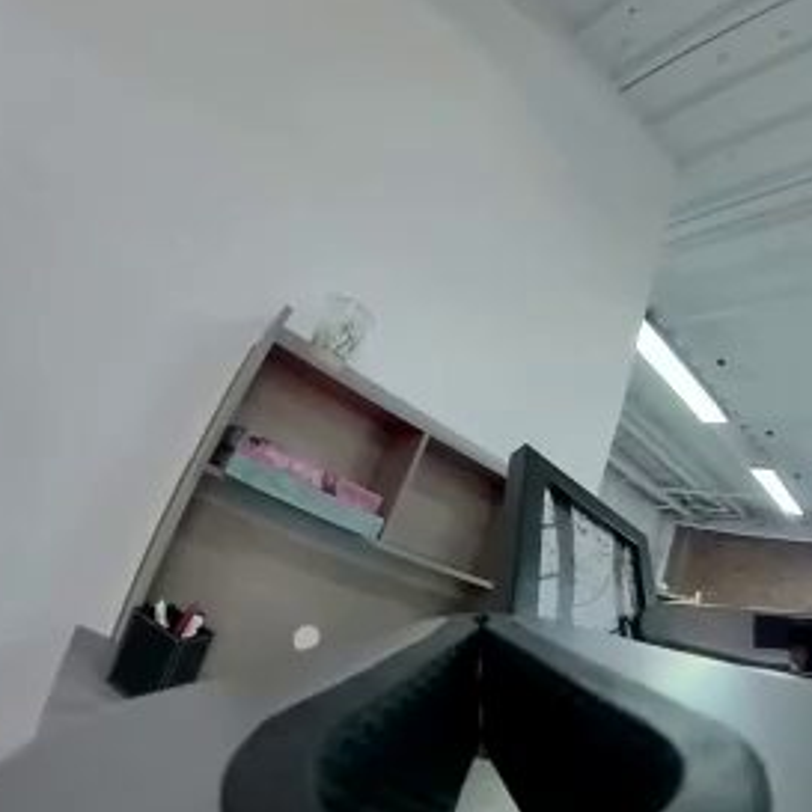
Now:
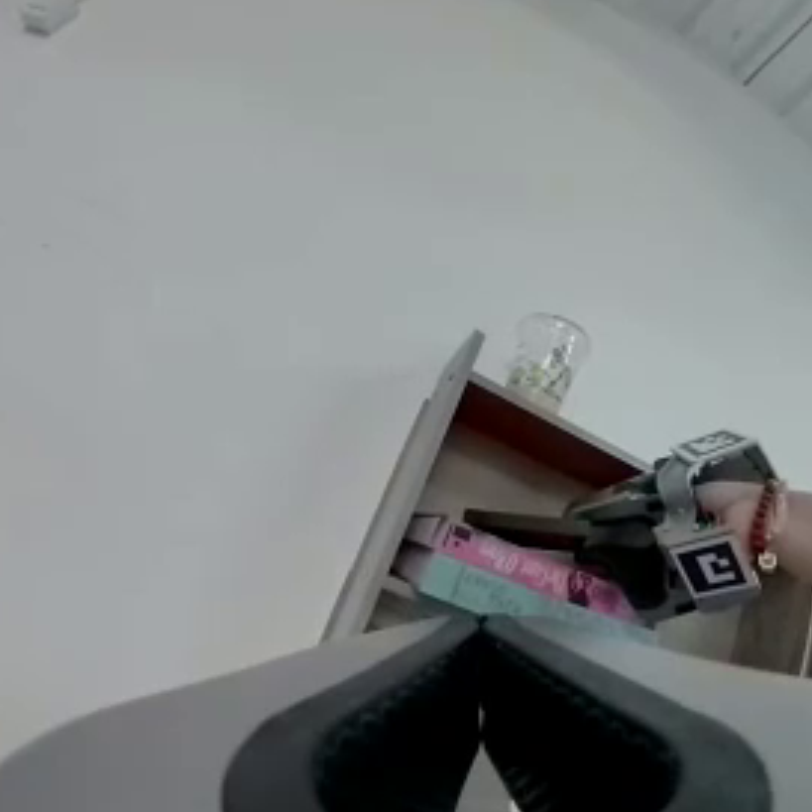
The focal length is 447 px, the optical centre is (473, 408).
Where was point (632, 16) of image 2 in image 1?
[529, 11]
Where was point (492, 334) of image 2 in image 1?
[303, 307]
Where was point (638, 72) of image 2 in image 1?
[508, 72]
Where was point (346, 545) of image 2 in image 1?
[186, 445]
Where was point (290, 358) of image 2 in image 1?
[155, 306]
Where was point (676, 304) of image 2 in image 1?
[474, 288]
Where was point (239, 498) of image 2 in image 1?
[112, 407]
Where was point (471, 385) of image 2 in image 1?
[276, 345]
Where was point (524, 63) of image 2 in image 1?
[398, 55]
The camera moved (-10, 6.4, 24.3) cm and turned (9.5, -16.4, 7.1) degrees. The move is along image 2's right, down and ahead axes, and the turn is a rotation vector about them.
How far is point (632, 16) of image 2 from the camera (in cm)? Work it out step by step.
Same point in image 1: (529, 11)
Lens distortion: too large to triangulate
Depth by eye ≈ 109.8 cm
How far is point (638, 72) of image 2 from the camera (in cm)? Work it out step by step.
Same point in image 1: (508, 72)
Lens distortion: too large to triangulate
Depth by eye ≈ 97.8 cm
